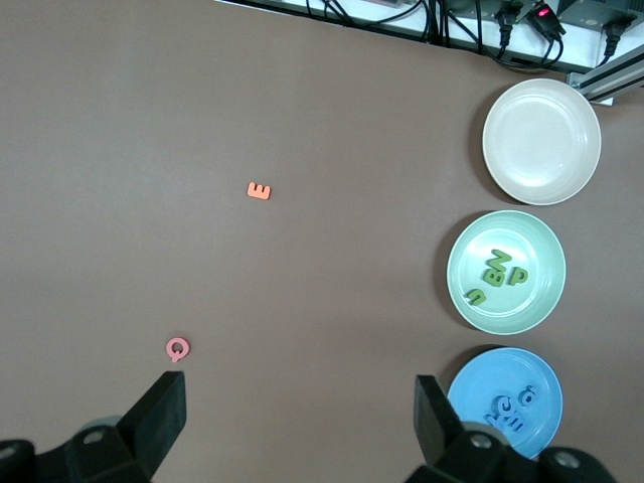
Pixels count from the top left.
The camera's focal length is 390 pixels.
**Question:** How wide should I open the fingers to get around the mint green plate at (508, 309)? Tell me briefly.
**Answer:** The width across the mint green plate at (508, 309) works out to 194 mm.

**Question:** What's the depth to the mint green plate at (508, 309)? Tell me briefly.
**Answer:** The mint green plate at (508, 309) sits 633 mm from the camera.

